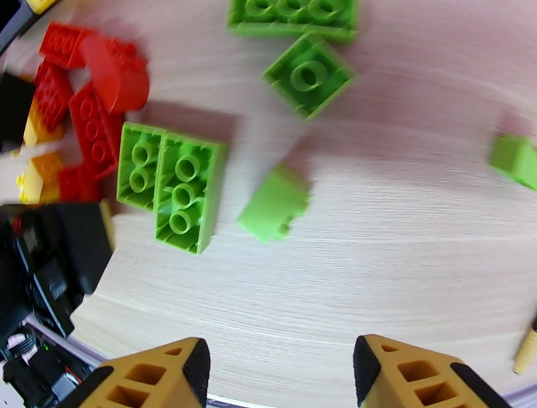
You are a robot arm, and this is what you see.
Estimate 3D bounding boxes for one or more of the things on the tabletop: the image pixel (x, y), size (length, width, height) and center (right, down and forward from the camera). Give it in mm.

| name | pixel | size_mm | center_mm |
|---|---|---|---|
| green toy brick | [283, 196] | [33, 23, 32] | [6, -2, 145] |
| green toy brick | [190, 170] | [64, 36, 23] | [-44, -7, 159] |

